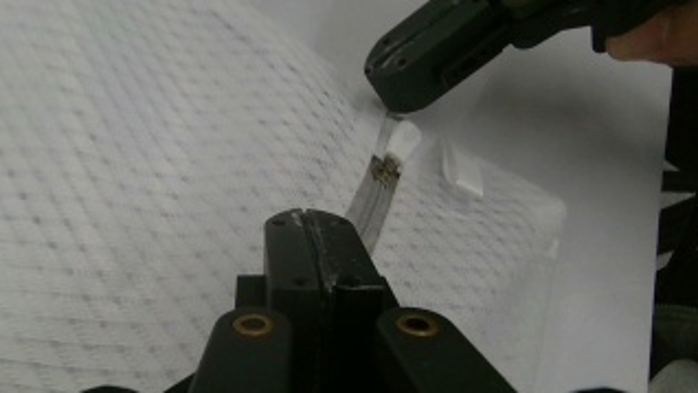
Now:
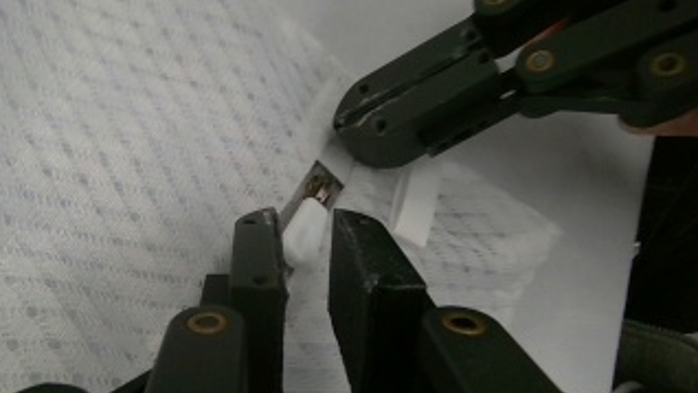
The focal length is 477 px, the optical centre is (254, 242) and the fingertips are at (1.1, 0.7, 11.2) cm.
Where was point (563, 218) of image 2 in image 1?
[587, 181]
